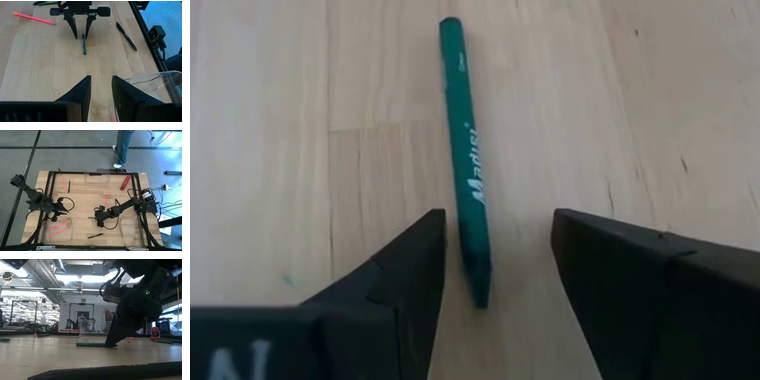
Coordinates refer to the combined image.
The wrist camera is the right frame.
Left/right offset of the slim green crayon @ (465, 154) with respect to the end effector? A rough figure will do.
1 centimeter left
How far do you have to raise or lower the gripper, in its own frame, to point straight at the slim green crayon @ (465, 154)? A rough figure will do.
2 centimeters up
